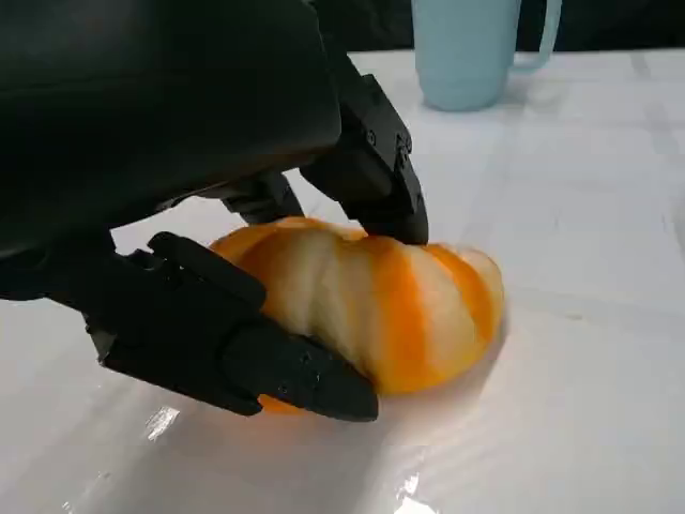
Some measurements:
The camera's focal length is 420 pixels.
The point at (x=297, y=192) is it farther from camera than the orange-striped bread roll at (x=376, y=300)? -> yes
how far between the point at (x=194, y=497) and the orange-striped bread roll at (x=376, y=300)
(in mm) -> about 81mm
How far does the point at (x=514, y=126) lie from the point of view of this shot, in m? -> about 0.293m
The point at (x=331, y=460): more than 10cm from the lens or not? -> yes
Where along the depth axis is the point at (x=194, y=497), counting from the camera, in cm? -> about 12.6cm
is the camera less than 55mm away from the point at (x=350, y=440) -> no
